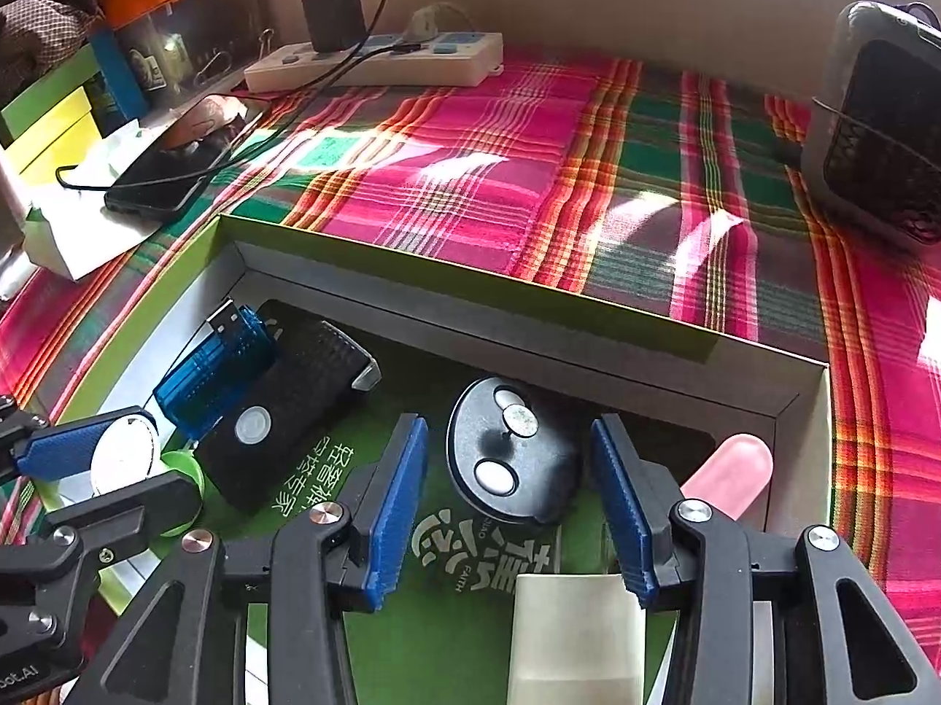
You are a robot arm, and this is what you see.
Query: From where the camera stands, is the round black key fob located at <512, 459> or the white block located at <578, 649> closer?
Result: white block
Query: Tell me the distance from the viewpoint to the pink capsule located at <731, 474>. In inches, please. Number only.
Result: 4.0
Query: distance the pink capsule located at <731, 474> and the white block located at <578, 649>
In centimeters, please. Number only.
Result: 5.9
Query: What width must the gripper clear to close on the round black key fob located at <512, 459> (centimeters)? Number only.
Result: 3.8
